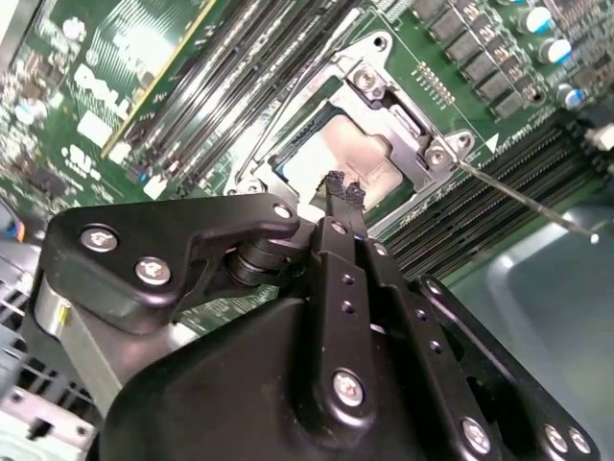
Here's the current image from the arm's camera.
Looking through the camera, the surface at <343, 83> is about 15.1 centimeters away.
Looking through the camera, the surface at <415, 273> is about 20.3 centimeters away.
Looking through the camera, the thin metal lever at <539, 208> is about 12.2 centimeters away.
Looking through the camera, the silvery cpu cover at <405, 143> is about 15.9 centimeters away.
